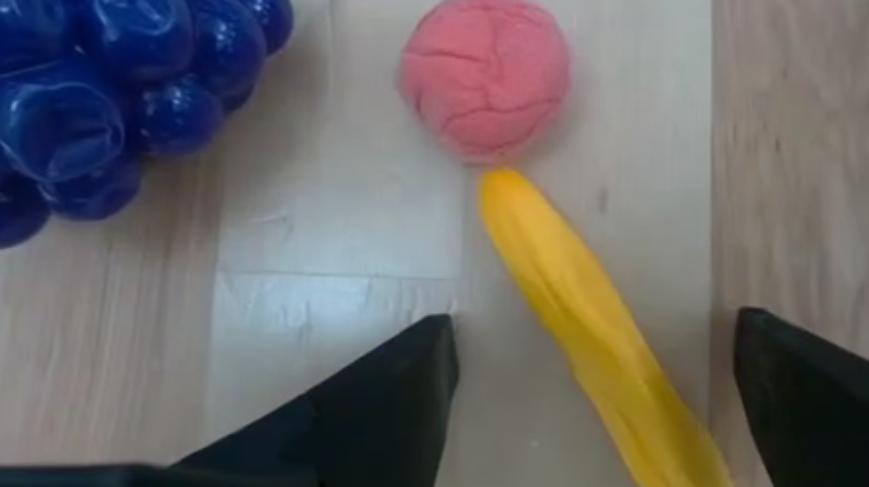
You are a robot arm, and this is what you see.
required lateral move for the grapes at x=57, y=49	left
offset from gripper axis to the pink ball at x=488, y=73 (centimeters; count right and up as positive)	[-1.6, +4.6]
